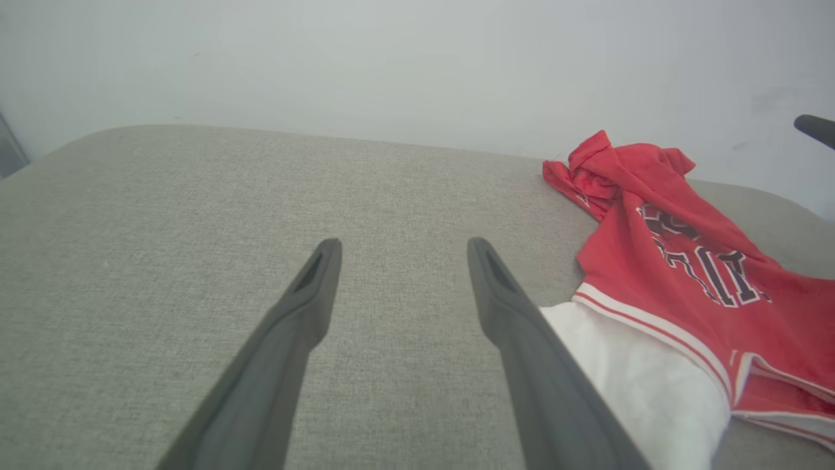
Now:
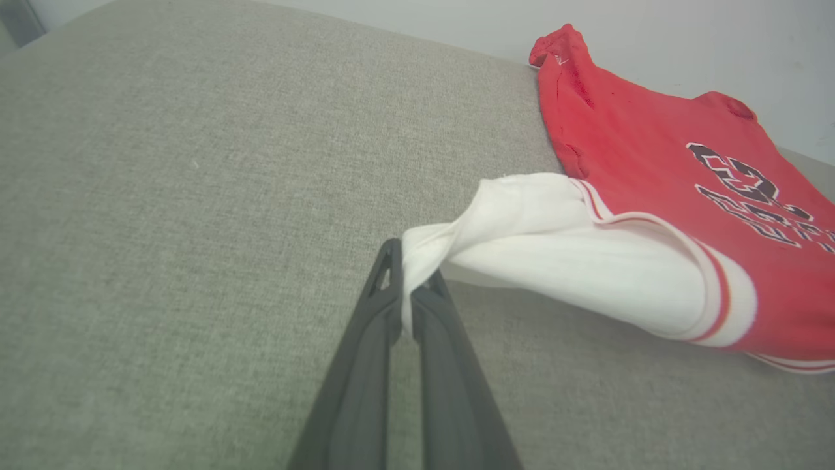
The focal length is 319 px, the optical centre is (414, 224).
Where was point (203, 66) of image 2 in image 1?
[131, 187]
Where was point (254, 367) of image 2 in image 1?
[117, 415]
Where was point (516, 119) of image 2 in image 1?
[390, 194]
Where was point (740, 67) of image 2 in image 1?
[625, 117]
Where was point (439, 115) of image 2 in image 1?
[321, 200]
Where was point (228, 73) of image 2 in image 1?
[150, 189]
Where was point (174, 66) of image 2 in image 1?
[108, 189]
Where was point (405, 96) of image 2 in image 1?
[295, 188]
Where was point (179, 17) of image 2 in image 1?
[123, 148]
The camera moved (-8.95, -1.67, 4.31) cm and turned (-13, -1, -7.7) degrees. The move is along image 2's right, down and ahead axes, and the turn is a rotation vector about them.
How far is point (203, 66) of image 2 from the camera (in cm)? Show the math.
Same point in image 1: (131, 187)
Lens distortion: too large to triangulate
Estimated depth ≈ 22.2 cm
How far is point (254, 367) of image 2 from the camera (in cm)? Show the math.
Same point in image 1: (117, 415)
Lens distortion: too large to triangulate
Estimated depth ≈ 11.9 cm
